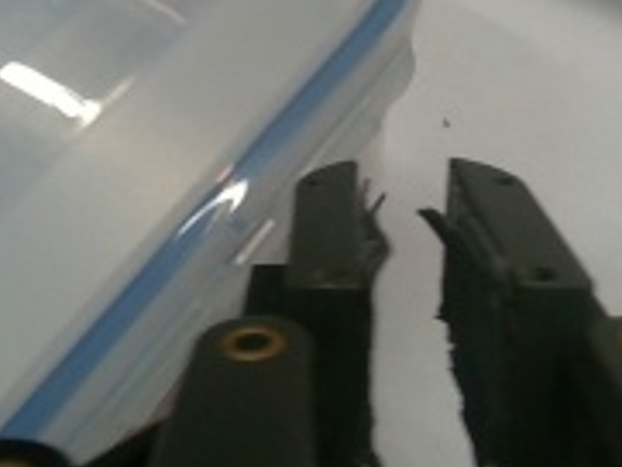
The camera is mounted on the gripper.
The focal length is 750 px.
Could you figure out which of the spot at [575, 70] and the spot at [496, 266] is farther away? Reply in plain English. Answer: My answer is the spot at [575, 70].
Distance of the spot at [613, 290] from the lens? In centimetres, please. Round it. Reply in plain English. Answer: 17cm or so.
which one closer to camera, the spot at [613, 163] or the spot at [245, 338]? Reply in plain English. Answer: The spot at [245, 338] is closer to the camera.
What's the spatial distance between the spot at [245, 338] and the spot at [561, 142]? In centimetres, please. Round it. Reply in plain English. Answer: Approximately 13cm.
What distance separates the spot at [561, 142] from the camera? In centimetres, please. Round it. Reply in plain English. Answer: Somewhere near 18cm.
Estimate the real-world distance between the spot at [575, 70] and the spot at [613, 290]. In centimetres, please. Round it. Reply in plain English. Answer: Close to 6cm.
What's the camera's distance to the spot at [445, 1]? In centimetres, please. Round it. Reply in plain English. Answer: Estimated at 20cm.
